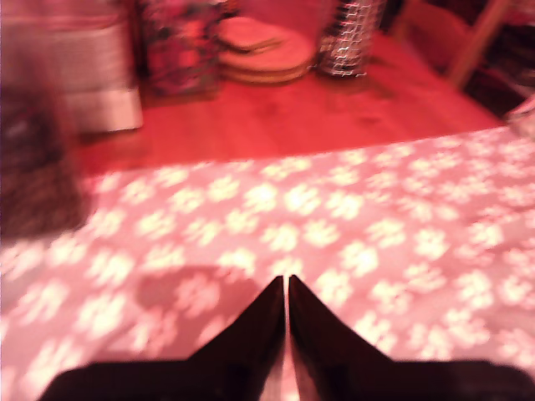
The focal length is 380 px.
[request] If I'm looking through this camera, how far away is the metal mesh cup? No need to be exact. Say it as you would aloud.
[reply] Fifty-seven centimetres
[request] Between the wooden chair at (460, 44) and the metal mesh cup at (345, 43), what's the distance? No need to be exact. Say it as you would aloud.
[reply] Thirty-six centimetres
